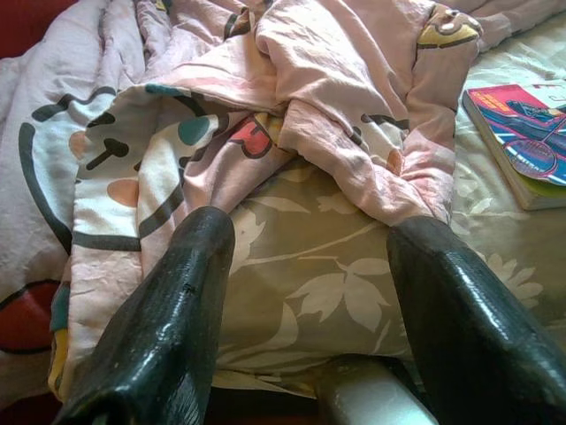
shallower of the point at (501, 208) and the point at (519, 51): The point at (501, 208)
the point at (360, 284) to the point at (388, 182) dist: 8.3 centimetres
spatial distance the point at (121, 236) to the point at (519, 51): 46.7 centimetres
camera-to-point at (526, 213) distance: 27.8 centimetres
